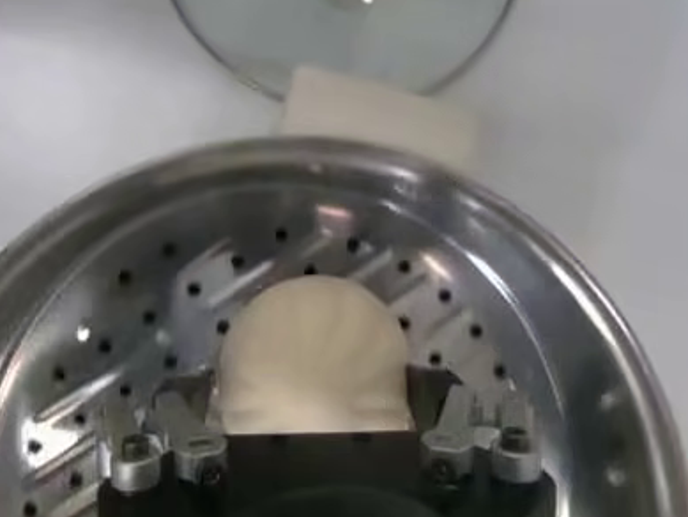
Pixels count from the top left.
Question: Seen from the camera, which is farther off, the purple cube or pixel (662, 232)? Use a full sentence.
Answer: This photo doesn't show any purple cube.

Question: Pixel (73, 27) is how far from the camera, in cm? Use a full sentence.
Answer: The z-distance from the camera to pixel (73, 27) is 42.1 cm.

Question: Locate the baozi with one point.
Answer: (312, 354)

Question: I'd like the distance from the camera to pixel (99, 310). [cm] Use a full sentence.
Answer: The camera depth at pixel (99, 310) is 26.1 cm.

